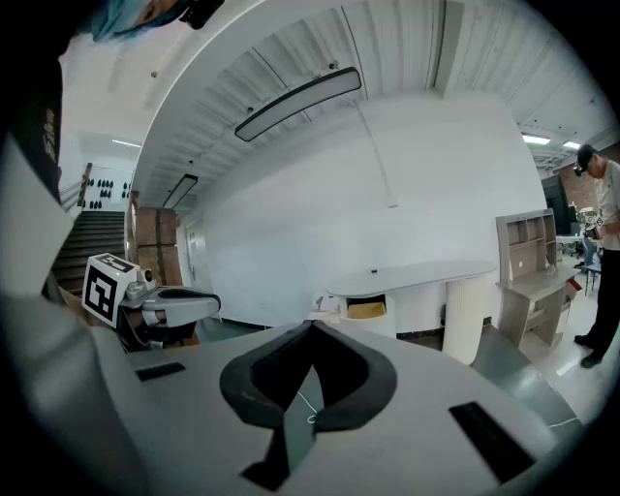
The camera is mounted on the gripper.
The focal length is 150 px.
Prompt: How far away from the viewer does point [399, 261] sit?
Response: 1.20 meters

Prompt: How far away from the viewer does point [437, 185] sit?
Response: 1.02 meters

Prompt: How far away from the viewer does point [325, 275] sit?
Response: 1.49 meters

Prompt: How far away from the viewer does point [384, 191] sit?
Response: 1.23 meters

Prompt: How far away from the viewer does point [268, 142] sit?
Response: 1.75 meters

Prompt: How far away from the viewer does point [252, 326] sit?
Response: 2.00 meters

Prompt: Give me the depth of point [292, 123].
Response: 1.50 meters

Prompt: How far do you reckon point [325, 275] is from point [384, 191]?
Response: 1.00 meters

